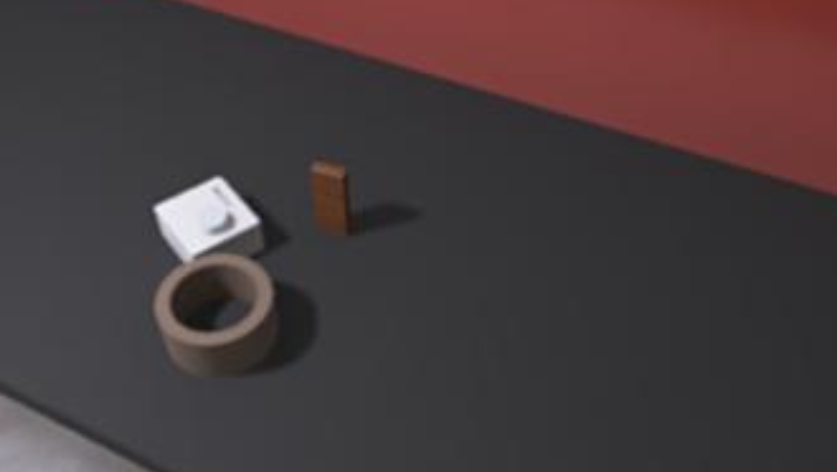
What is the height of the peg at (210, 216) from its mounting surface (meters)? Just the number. 0.011
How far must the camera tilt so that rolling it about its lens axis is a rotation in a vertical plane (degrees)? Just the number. 47
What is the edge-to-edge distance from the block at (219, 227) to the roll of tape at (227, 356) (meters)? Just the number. 0.014
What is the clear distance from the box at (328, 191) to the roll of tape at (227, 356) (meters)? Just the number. 0.098
